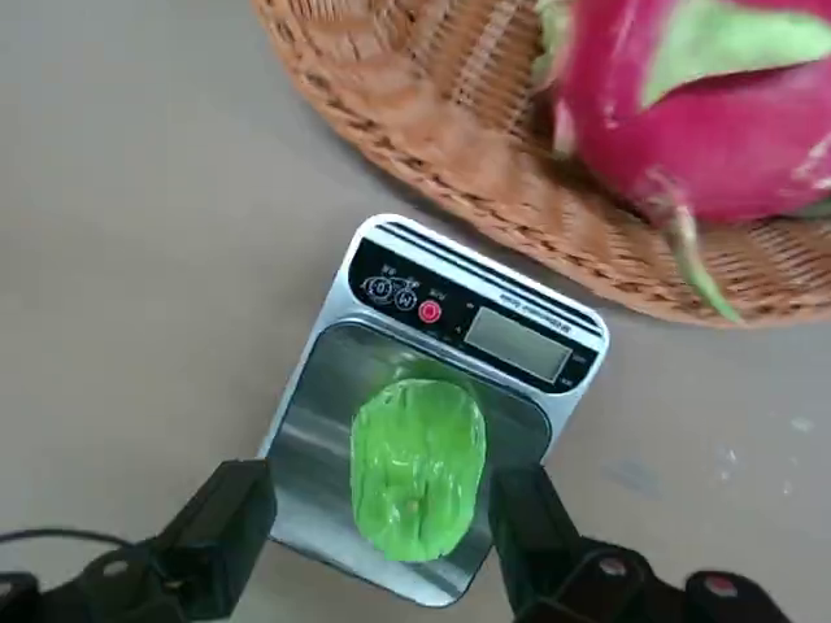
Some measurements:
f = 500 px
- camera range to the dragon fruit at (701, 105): 6 inches
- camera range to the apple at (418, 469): 8 inches
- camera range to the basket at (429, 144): 8 inches
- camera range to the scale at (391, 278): 10 inches
